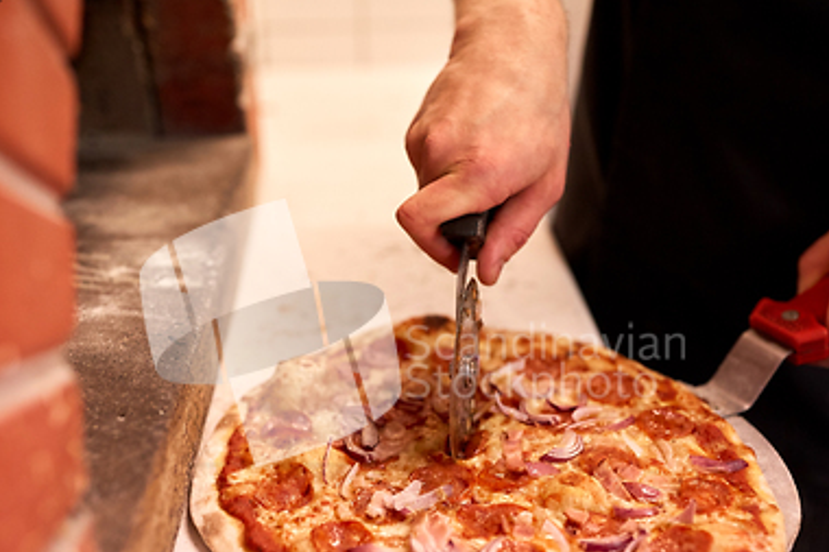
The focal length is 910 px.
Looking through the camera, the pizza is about four hundred fifty-eight millimetres away.
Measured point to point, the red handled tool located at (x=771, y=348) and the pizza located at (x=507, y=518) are two hundred six millimetres apart.
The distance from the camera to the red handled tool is five hundred forty-four millimetres.
